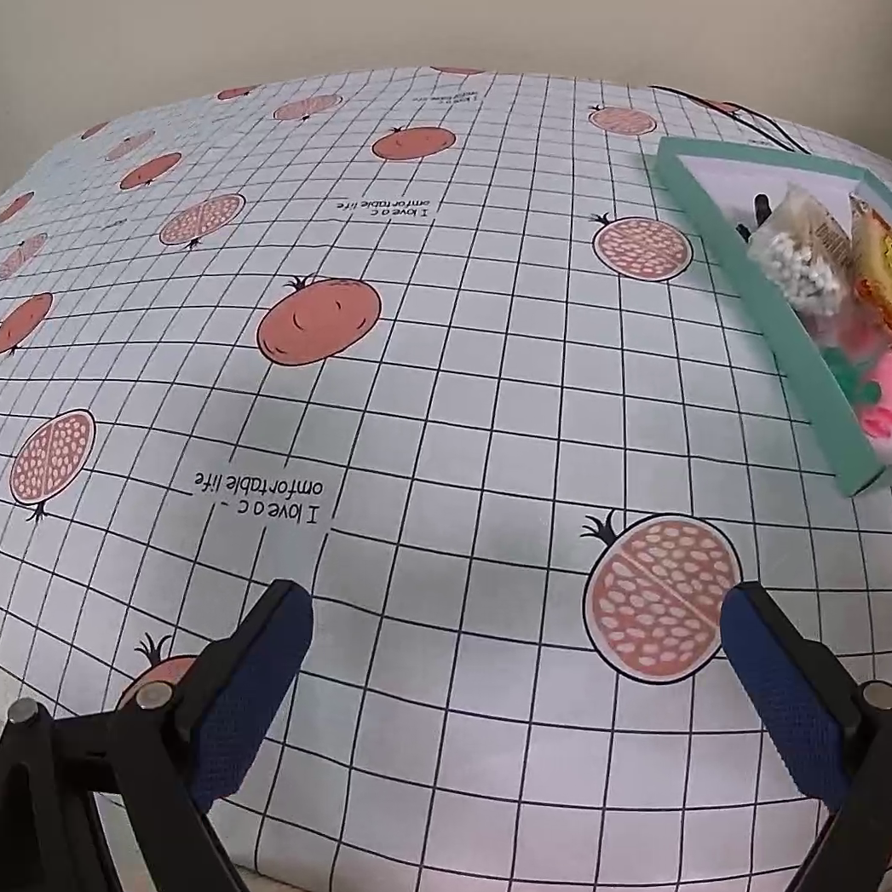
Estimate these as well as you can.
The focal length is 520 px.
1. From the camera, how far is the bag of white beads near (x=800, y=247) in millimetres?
222 mm
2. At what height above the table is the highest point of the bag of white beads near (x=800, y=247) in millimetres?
62 mm
